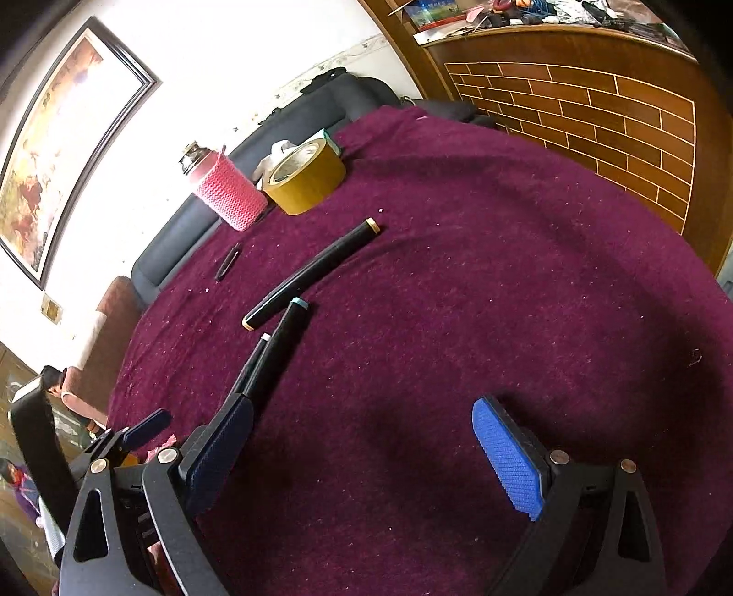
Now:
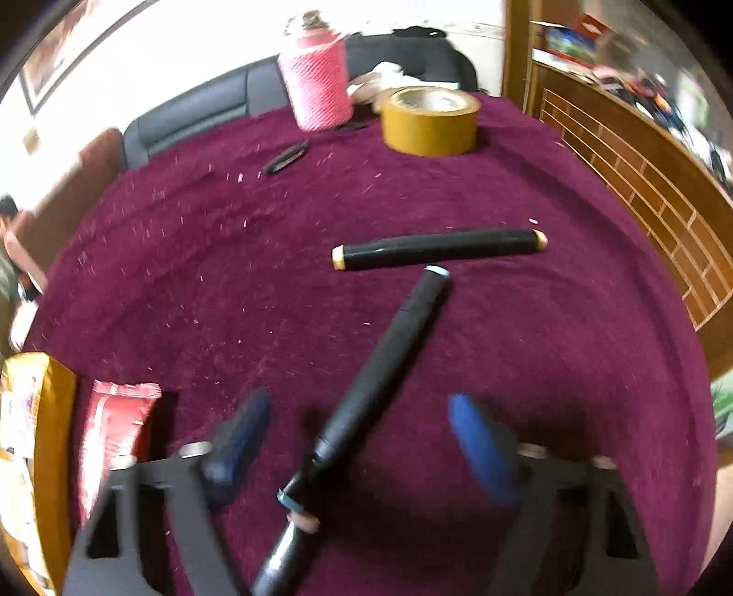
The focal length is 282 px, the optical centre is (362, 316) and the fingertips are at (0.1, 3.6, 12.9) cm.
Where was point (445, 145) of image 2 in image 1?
[317, 191]
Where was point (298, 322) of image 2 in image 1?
[237, 370]
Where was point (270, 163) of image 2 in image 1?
[219, 271]
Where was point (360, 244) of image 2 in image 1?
[256, 306]
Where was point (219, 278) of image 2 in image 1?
[200, 363]
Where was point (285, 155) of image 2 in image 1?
[226, 261]
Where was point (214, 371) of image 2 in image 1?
[202, 417]
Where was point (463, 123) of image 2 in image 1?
[320, 165]
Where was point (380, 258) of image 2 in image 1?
[270, 309]
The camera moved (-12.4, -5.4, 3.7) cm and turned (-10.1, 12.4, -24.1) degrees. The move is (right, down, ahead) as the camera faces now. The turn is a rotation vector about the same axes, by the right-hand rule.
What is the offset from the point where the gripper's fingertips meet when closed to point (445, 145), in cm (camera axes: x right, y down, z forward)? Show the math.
Same point in image 1: (317, 191)
Lens distortion: too large to triangulate
Estimated depth ~ 24.0 cm
Right of the camera ~ 8.5 cm
Down from the camera ~ -17.4 cm
Offset = (right, down, depth) - fingertips = (8.5, -17.4, 24.0) - (0.1, 3.6, 12.9) = (8.4, -21.0, 11.1) cm
Is that point where the fingertips would close? no
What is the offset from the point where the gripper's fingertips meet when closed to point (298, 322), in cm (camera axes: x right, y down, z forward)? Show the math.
Same point in image 1: (237, 370)
Lens distortion: too large to triangulate
Estimated depth ~ 16.4 cm
Right of the camera = (x - centre x) * depth / focal length = (298 - 362) * 16.4 / 282 = -3.7 cm
Down from the camera = (y - centre y) * depth / focal length = (322 - 316) * 16.4 / 282 = 0.3 cm
Offset = (right, down, depth) - fingertips = (-3.7, 0.3, 16.4) - (0.1, 3.6, 12.9) = (-3.8, -3.3, 3.5) cm
Is that point where the fingertips would close? no
